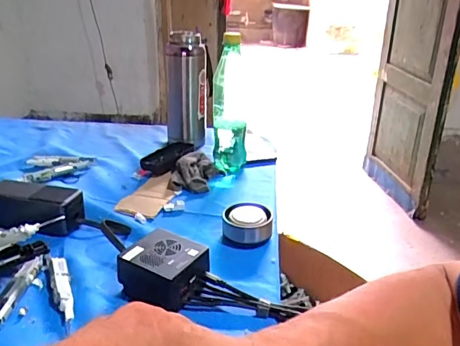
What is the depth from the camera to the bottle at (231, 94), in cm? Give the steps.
Opposite edges: (229, 31), (229, 173)
Real size across the line of sight ≈ 24.5 cm
Size in the image = 173 - 31 = 142 px
Focal length ≈ 440 px
Distance from the camera = focal length * real size / size in the image = 440 * 24.5 / 142 = 75.9 cm
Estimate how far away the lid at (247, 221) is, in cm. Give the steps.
Opposite edges: (222, 223), (272, 223)
Real size across the line of sight ≈ 6.8 cm
Size in the image = 272 - 222 = 50 px
Distance from the camera = focal length * real size / size in the image = 440 * 6.8 / 50 = 59.8 cm
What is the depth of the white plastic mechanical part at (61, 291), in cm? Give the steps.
Opposite edges: (56, 257), (68, 334)
Real size across the line of sight ≈ 8.6 cm
Size in the image = sqrt((68 - 56)^2 + (334 - 257)^2) = 78 px
Distance from the camera = focal length * real size / size in the image = 440 * 8.6 / 78 = 48.5 cm
